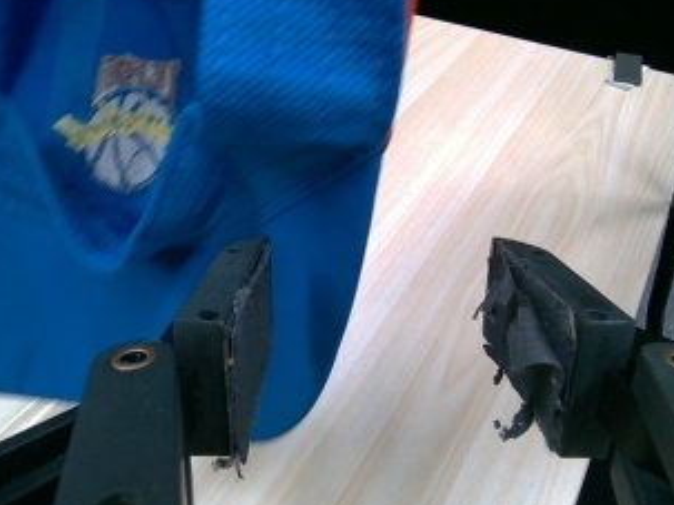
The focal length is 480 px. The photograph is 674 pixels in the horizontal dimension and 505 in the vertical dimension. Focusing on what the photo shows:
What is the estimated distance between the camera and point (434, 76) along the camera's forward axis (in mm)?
403

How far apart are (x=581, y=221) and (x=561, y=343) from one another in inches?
9.63

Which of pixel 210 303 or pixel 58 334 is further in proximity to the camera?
pixel 58 334

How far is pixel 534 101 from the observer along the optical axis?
0.373m

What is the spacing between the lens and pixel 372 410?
0.222m

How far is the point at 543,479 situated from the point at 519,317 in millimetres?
149

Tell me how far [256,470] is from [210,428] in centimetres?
15.6

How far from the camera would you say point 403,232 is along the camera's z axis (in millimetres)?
292

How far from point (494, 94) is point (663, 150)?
126 mm

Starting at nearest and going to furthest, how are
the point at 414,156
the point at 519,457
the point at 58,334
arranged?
the point at 519,457 → the point at 58,334 → the point at 414,156

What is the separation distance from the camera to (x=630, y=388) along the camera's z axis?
0.226 ft

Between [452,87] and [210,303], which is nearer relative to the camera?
[210,303]

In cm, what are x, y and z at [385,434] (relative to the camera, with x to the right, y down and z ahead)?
(2.2, 8.1, 21.5)

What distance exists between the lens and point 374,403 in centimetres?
22.4

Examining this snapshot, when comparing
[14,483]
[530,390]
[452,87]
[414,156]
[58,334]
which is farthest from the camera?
[452,87]

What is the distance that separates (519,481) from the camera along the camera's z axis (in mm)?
199

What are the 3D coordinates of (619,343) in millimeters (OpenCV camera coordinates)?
(42, 14, 71)

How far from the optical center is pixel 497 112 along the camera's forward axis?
36.6 centimetres

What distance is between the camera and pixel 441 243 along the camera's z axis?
284 mm

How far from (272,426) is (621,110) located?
0.338m

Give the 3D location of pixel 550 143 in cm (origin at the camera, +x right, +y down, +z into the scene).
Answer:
(15.1, -7.7, 33.9)

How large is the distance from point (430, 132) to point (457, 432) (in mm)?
220

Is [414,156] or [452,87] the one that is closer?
[414,156]
